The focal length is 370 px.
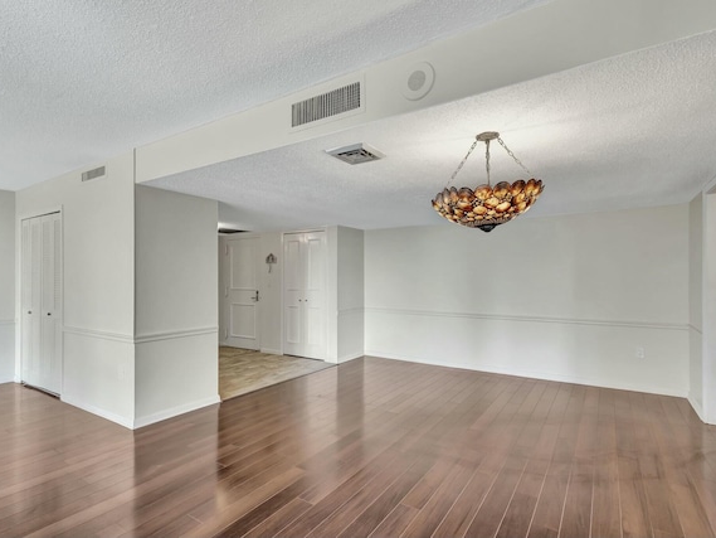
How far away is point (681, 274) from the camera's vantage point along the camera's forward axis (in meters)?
4.24

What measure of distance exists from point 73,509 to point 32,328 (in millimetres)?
3486

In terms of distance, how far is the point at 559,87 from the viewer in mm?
1671

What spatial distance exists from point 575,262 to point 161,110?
4.86 meters

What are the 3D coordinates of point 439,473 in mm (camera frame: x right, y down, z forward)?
(576, 1431, 2616)

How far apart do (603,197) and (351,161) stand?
9.48 ft

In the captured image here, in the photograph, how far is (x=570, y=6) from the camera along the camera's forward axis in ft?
4.85

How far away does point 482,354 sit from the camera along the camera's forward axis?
216 inches

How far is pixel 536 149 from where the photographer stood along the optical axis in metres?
2.50

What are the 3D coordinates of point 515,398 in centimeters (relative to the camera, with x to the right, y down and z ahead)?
(179, 147, 421)

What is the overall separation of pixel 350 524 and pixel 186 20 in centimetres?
260

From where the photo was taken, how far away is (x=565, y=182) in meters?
3.32

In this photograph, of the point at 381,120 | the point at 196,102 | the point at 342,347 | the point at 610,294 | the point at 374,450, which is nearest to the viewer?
the point at 381,120

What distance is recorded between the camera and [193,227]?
155 inches

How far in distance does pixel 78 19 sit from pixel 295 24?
917mm

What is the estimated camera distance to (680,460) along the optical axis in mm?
2752

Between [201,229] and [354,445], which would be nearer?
[354,445]

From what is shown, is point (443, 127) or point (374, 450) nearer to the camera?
point (443, 127)

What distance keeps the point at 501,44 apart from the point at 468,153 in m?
0.96

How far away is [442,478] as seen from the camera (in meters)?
2.55

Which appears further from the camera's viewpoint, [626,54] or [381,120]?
[381,120]

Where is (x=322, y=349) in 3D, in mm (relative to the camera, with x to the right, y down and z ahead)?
(-577, 1332, 6210)

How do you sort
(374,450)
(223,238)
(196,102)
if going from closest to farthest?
(196,102) → (374,450) → (223,238)
